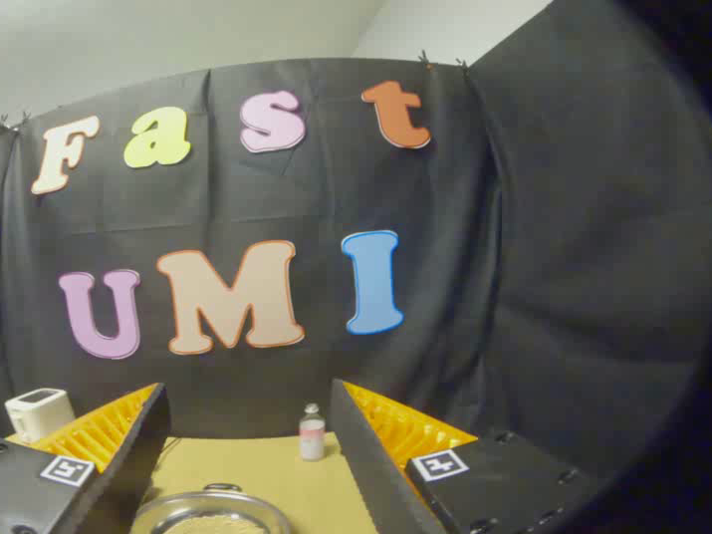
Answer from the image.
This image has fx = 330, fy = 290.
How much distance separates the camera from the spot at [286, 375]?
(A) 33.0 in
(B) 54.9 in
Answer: (A)
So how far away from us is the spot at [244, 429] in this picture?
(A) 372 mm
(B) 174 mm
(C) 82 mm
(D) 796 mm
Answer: (D)
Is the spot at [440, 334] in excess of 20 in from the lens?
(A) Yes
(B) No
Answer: (A)
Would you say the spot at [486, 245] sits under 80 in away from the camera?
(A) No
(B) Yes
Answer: (B)
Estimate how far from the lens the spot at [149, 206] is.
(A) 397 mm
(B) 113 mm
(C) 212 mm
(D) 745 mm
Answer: (D)
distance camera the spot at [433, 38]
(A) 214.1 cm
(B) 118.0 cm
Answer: (B)
